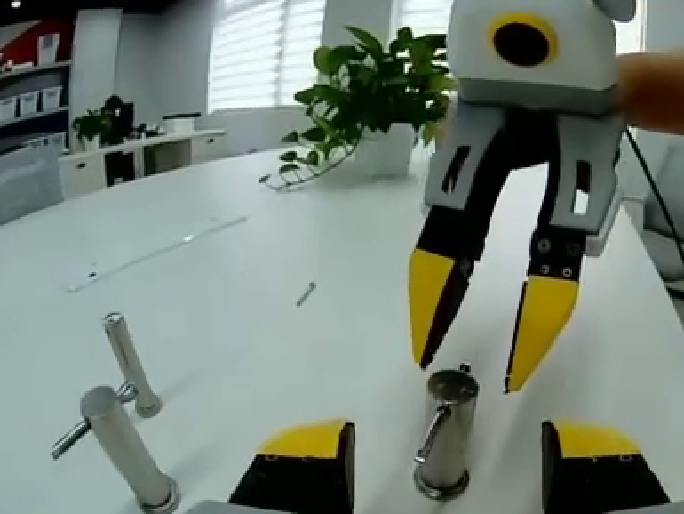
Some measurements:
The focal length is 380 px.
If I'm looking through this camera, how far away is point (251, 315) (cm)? ~30.4 centimeters
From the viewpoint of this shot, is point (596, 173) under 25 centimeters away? Yes
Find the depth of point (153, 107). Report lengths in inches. ~183.0 inches
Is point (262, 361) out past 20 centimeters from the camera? Yes
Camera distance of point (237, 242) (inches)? ~18.2 inches
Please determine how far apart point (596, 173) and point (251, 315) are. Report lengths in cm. ~26.6 centimeters
